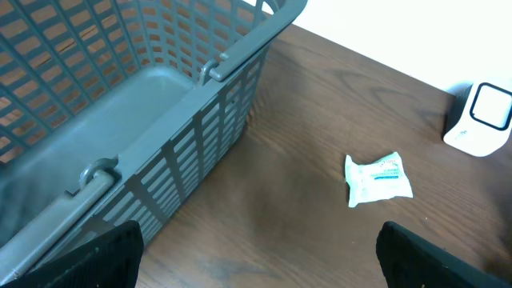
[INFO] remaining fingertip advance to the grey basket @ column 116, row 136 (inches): 12.6
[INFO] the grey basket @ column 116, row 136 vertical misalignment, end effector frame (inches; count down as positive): 4.1
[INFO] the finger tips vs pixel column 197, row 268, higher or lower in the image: higher
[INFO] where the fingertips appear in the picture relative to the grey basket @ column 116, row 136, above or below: below
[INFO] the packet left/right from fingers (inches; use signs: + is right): 7.9
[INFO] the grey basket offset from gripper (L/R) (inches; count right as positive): -9.3
